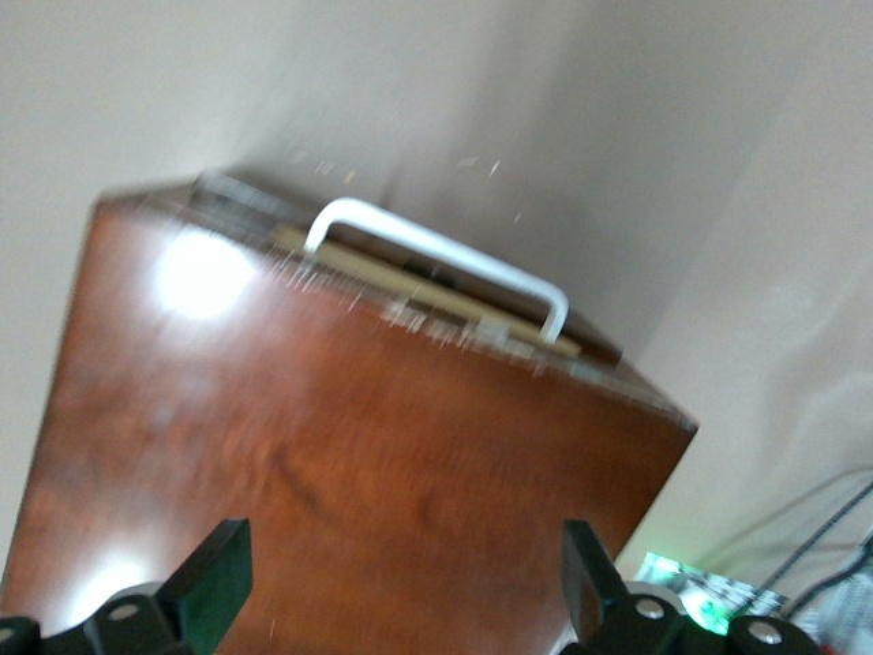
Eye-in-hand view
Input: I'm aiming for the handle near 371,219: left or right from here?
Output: left
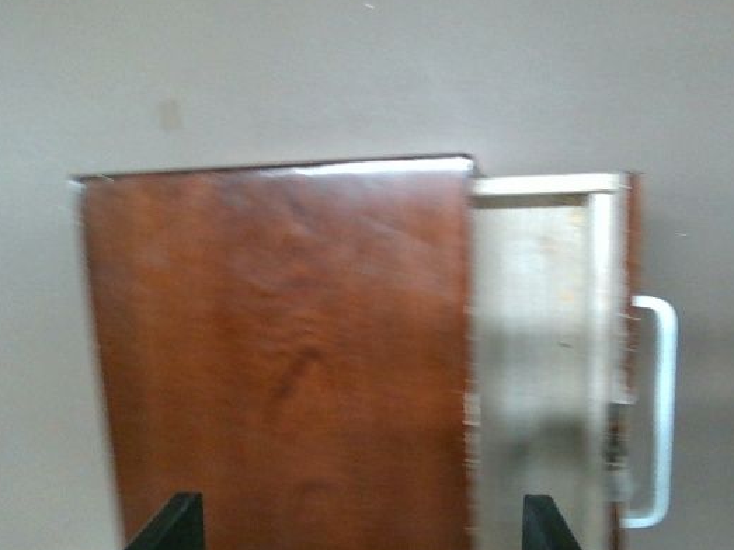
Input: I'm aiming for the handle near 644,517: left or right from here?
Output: right
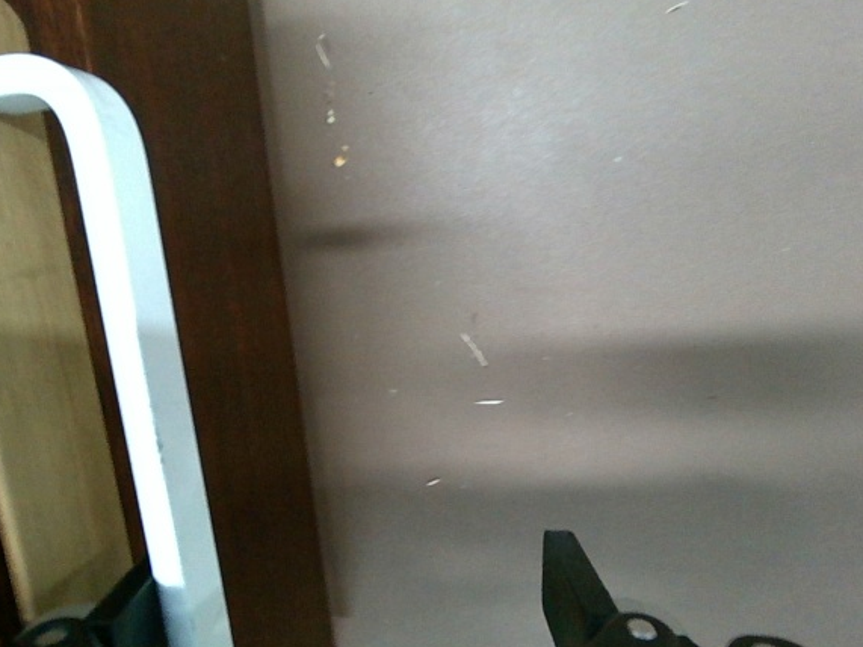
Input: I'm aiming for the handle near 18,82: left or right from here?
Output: left
